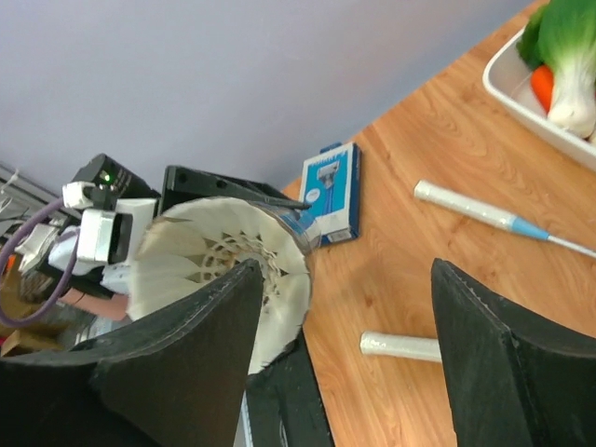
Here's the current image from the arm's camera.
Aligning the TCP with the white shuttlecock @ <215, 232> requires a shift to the left.
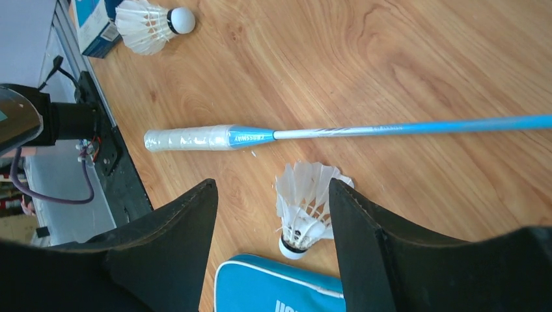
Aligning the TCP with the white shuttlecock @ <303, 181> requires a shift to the right.
